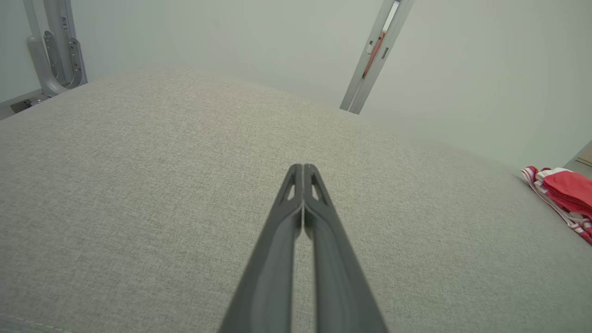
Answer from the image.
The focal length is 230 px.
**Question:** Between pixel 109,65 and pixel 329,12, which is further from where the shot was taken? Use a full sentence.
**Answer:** Of the pair pixel 329,12 and pixel 109,65, the one farther out is pixel 109,65.

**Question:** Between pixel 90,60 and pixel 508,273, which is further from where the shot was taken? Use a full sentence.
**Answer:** Of the pair pixel 508,273 and pixel 90,60, the one farther out is pixel 90,60.

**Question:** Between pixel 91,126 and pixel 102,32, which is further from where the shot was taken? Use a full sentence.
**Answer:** Of the pair pixel 102,32 and pixel 91,126, the one farther out is pixel 102,32.

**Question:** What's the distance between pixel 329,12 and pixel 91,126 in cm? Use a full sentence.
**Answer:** The straight-line distance between pixel 329,12 and pixel 91,126 is 68.6 cm.

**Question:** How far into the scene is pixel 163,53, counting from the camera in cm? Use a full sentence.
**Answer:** The z-distance from the camera to pixel 163,53 is 79.1 cm.

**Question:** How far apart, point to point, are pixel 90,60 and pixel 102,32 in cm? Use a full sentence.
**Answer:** A string stretched from pixel 90,60 to pixel 102,32 would measure 13.8 cm.

